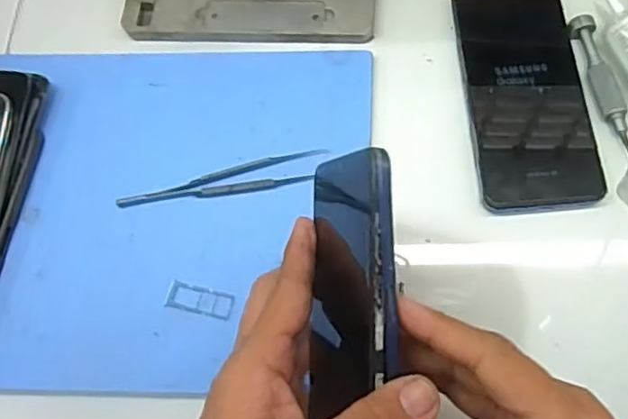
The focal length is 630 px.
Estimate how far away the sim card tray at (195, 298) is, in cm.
36.9
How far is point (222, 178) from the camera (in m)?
0.393
